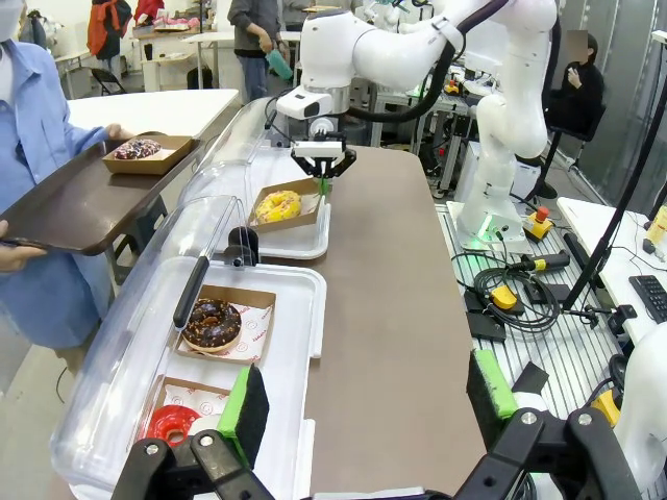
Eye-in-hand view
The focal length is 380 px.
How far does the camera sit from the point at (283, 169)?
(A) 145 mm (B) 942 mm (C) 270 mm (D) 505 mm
B

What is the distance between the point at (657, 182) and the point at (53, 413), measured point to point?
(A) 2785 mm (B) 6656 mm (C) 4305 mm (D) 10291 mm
C

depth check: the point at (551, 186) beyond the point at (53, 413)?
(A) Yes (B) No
A

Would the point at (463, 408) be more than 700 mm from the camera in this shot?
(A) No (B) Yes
A

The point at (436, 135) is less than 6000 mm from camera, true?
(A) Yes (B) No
A

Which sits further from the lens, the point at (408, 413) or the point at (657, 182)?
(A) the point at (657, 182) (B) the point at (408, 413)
A

